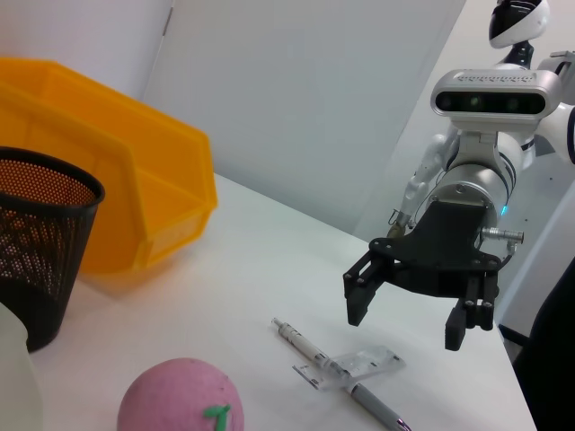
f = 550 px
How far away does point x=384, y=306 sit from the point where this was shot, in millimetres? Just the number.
624
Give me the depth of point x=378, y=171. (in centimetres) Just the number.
83.5
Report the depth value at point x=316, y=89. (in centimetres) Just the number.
82.0
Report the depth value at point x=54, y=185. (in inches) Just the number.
14.5
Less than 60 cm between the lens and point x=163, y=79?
No
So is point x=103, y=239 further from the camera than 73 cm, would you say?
No
